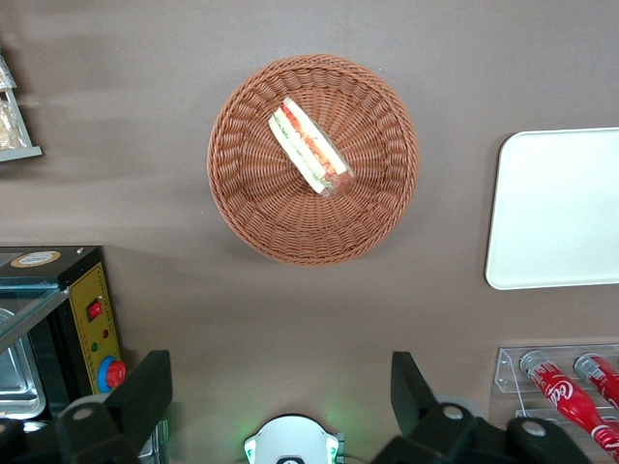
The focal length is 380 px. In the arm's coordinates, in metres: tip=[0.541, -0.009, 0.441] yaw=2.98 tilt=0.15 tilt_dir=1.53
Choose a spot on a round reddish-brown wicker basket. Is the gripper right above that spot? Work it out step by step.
Round reddish-brown wicker basket: pixel (265, 200)
Spot straight below the gripper: (297, 185)
Error right in the image: about -0.049 m
Error up in the image: about -0.023 m
Image right, in the arm's axes = (cos(yaw), sin(yaw)) = (cos(2.98), sin(2.98)) = (-0.987, 0.161)
Image up, in the arm's axes = (-sin(yaw), cos(yaw)) = (-0.161, -0.987)
Move = error right * image right + error up * image up = -0.049 * (-0.987, 0.161) + (-0.023) * (-0.161, -0.987) = (0.052, 0.015) m
Target = tip + move = (0.541, -0.009) + (0.052, 0.015) = (0.593, 0.006) m
Length of the move = sqrt(0.052^2 + 0.015^2) = 0.054 m
Lined up (within 0.02 m)? 0.054 >= 0.02, so no
